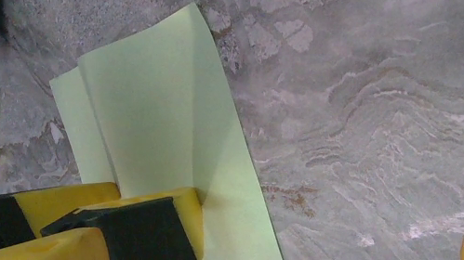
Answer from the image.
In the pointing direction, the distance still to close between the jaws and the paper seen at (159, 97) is 11 cm.
